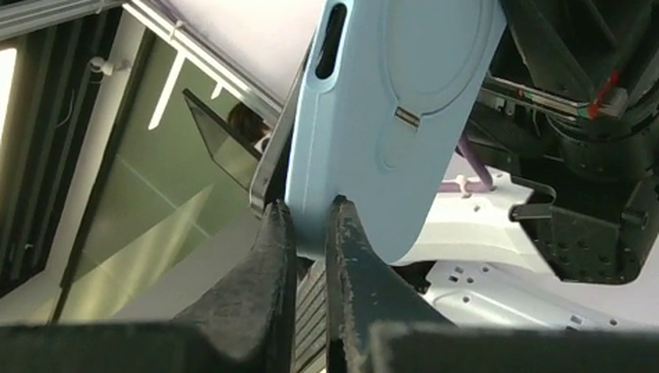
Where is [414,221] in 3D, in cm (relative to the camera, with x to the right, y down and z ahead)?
(2.7, 1.1, 19.8)

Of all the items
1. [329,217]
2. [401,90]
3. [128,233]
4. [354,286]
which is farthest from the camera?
[128,233]

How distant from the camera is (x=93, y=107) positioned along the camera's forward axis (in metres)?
3.40

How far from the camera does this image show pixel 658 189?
13.41 inches

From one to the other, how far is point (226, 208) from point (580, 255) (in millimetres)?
3200

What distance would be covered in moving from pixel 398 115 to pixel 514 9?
5.8 centimetres

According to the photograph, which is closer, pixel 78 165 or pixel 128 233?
pixel 78 165

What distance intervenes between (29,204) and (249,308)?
3.83 meters

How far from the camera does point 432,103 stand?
0.600ft

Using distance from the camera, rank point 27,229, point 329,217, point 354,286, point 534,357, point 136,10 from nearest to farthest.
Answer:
point 534,357, point 354,286, point 329,217, point 136,10, point 27,229

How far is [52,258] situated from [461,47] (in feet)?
15.10

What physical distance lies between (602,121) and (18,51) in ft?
9.09

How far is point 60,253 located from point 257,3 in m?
3.91

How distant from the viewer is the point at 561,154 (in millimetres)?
344

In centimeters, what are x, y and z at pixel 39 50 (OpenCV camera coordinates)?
(-132.2, -61.9, 265.2)

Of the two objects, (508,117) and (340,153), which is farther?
(508,117)

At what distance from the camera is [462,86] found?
0.19 metres

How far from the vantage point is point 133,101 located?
11.130 ft

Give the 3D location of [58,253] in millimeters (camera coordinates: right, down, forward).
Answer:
(-1918, 467, 4245)

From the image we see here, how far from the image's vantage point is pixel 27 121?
9.613ft

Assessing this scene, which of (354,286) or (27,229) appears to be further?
(27,229)

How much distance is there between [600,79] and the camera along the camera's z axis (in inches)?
8.41

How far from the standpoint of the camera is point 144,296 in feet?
8.00
